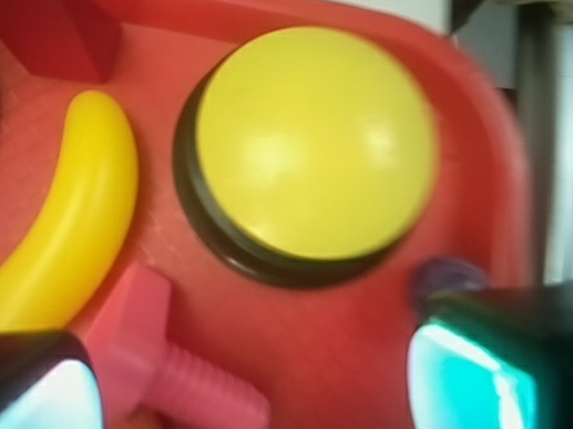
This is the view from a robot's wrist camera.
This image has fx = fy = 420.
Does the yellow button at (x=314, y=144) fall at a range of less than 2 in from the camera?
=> No
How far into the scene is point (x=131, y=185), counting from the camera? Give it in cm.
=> It's roughly 12.9 cm from the lens.
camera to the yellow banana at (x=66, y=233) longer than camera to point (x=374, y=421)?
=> No
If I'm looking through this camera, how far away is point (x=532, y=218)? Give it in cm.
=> Point (x=532, y=218) sits about 15.5 cm away.
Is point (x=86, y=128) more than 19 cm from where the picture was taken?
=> No
